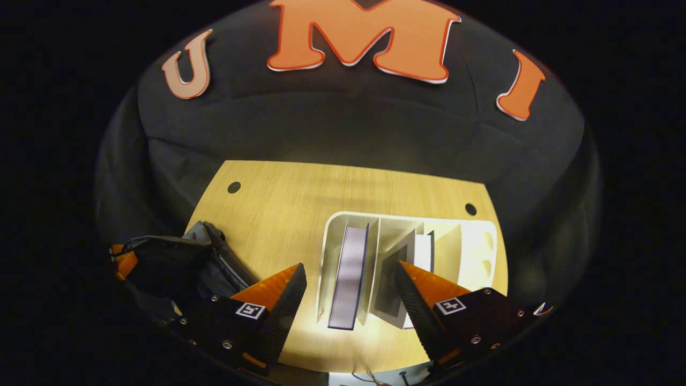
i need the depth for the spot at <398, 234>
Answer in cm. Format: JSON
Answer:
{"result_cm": 33.3}
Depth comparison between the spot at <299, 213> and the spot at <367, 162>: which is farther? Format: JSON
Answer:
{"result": "spot at <367, 162>"}
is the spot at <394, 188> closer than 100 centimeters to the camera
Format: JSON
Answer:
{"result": true}
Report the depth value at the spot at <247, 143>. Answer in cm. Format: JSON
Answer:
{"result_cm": 50.4}
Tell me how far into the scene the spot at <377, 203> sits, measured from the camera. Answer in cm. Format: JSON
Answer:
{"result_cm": 51.3}
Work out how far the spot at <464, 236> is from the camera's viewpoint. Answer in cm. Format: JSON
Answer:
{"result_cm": 26.4}
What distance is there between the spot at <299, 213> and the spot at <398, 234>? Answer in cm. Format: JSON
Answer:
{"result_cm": 29.0}
